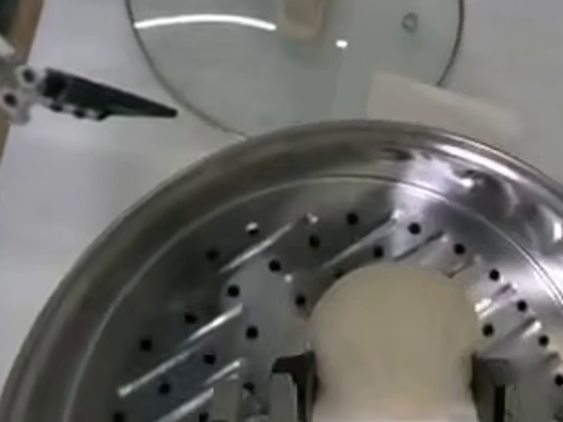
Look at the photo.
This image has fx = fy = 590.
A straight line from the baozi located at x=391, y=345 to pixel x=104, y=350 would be one hundred twenty-three millimetres long.
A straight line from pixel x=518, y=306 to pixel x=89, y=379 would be one hundred ninety-eight millimetres long.
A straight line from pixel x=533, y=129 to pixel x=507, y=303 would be two hundred sixty-two millimetres long.
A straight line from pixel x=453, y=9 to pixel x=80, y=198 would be three hundred thirty-nine millimetres long.
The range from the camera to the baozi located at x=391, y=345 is two hundred thirteen millimetres.
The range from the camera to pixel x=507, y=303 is two hundred seventy-eight millimetres.
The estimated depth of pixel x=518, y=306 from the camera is two hundred seventy-nine millimetres.
